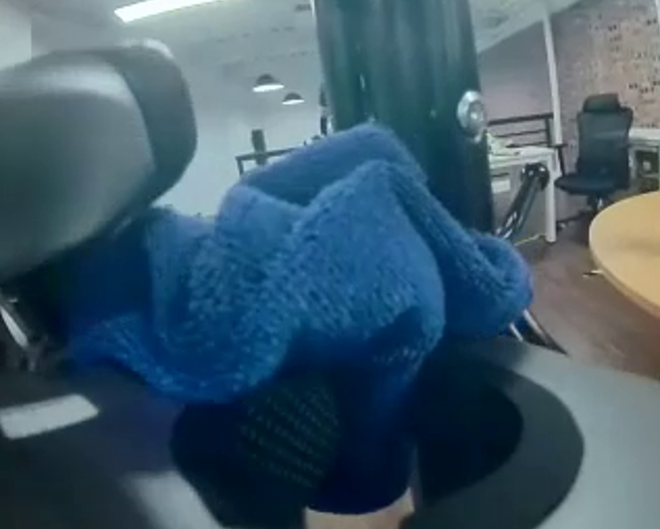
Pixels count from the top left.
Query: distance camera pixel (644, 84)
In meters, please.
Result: 1.783 m.
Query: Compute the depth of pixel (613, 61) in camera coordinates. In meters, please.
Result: 2.028 m.
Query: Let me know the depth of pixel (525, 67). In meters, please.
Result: 3.539 m.
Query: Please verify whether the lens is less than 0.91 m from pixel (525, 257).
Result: No.
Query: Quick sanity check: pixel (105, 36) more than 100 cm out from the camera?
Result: Yes.
